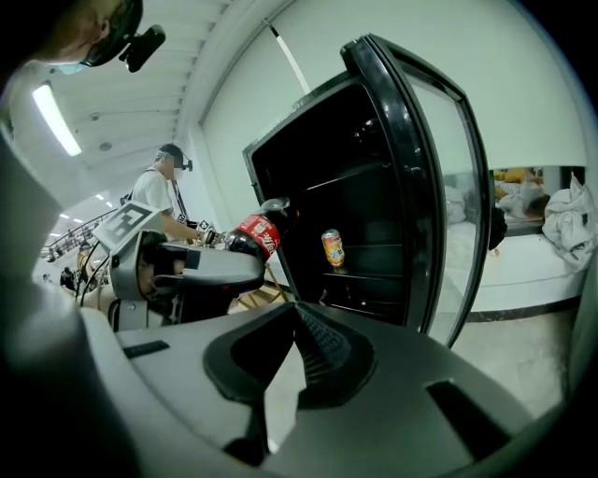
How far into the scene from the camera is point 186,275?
98 mm

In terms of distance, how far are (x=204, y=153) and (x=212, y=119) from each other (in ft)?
1.71

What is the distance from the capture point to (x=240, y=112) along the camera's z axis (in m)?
1.06

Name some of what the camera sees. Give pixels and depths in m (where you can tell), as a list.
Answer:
- bottle (250, 232): 0.157 m
- glass door (440, 177)
- can (331, 247): 0.458 m

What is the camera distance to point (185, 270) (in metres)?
0.10

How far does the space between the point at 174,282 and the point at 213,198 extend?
2.17 m

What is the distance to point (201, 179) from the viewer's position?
1724 mm

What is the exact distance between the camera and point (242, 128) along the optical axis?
1.14 meters

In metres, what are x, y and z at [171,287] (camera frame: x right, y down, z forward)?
(-0.121, 0.048, 0.103)

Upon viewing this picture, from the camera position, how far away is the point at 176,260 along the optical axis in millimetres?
109

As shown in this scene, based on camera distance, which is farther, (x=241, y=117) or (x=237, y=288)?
(x=241, y=117)

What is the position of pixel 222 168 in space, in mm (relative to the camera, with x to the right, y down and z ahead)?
(-1001, -894, 1622)

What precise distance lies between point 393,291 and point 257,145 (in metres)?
0.75

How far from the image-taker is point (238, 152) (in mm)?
1307

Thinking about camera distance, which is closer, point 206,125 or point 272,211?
point 272,211

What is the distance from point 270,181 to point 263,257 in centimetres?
29.8

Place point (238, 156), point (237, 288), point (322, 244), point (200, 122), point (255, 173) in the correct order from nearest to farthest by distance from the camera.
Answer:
point (237, 288) → point (255, 173) → point (322, 244) → point (238, 156) → point (200, 122)

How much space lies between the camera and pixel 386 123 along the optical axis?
0.13m
